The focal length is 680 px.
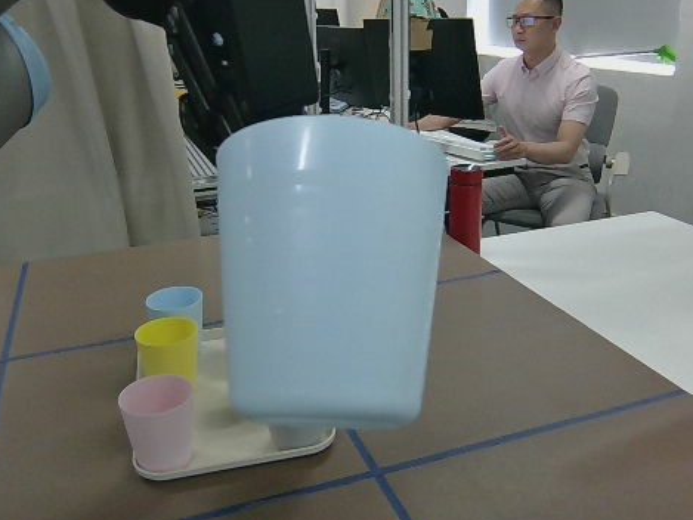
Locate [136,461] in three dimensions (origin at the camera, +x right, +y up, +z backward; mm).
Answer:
(-220, -212, -718)

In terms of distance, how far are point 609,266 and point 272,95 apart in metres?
1.302

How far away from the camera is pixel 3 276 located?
1.223 meters

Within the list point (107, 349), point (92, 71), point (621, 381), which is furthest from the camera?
point (92, 71)

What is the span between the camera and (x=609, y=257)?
1489mm

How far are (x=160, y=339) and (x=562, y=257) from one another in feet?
3.127

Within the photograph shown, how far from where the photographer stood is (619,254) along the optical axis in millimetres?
1505

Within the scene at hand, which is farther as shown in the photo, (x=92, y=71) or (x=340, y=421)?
(x=92, y=71)

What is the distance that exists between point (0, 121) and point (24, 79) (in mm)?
39

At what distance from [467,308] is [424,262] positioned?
0.827 meters

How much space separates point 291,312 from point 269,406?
3.3 centimetres

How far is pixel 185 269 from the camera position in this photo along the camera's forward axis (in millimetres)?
1237

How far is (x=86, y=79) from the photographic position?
1.661m

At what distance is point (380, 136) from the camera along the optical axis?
0.797 ft

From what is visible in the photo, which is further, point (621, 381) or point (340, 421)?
point (621, 381)

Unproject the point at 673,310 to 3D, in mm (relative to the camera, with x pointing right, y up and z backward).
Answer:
(583, -90, -1252)

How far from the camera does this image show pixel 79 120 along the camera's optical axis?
1691 mm

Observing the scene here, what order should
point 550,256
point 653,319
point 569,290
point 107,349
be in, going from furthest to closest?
point 550,256, point 569,290, point 653,319, point 107,349

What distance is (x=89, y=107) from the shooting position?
168.2 cm

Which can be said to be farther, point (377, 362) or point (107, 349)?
point (107, 349)

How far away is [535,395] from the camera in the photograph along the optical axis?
2.758 ft

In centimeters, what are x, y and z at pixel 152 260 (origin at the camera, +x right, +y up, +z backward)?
(-36.6, -0.1, -128.0)

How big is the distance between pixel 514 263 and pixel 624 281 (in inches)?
8.45
